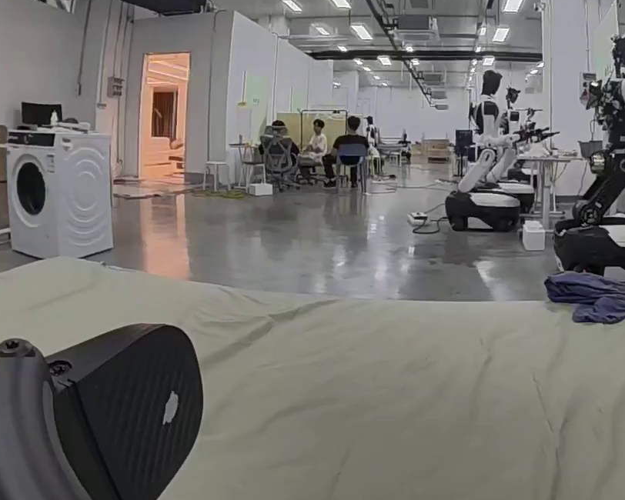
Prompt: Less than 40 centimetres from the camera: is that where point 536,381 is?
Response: Nope

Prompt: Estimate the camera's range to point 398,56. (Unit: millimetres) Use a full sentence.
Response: The camera sees point 398,56 at a depth of 7258 millimetres.

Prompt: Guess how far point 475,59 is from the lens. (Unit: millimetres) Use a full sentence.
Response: The camera is separated from point 475,59 by 6811 millimetres.

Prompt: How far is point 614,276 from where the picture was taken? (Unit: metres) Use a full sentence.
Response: From where the picture was taken, point 614,276 is about 2.178 metres away.

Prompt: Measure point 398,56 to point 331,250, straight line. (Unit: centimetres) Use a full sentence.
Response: Between point 398,56 and point 331,250, the distance is 512.3 centimetres.

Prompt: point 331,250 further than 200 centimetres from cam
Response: Yep

